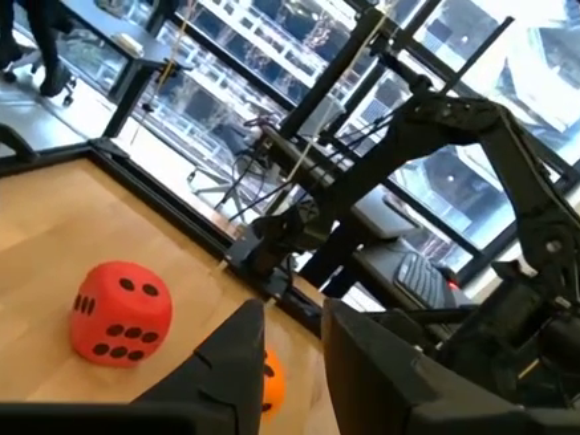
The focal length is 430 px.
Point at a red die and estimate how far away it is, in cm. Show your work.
Location: (121, 316)
Edges: (105, 363), (138, 265)
Apparent size = sqrt((138 - 105)^2 + (363 - 265)^2) = 103 px
Actual size ≈ 11.4 cm
Distance from the camera = focal length * actual size / apparent size = 430 * 11.4 / 103 = 47.6 cm
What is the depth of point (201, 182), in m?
3.507
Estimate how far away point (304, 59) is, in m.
3.179
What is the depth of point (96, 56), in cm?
343.7
